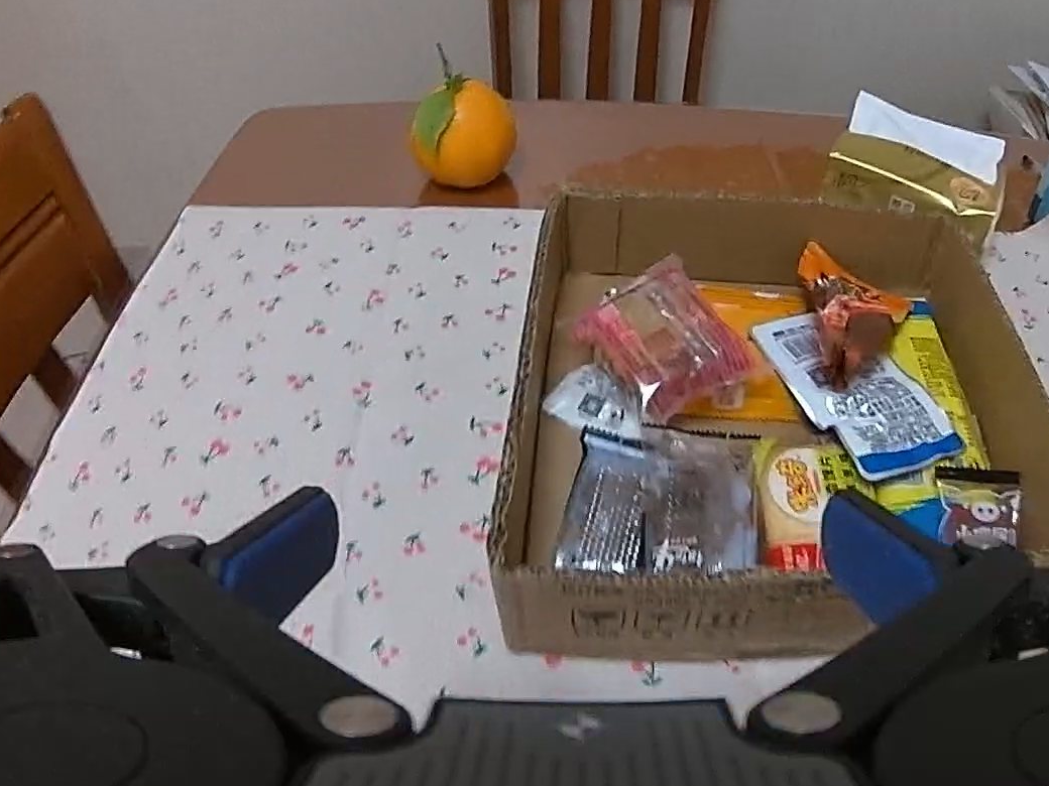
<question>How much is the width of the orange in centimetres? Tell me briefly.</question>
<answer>Approximately 7.8 centimeters.</answer>
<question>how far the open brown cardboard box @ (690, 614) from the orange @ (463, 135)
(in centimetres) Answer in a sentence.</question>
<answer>That's roughly 37.2 centimeters.</answer>
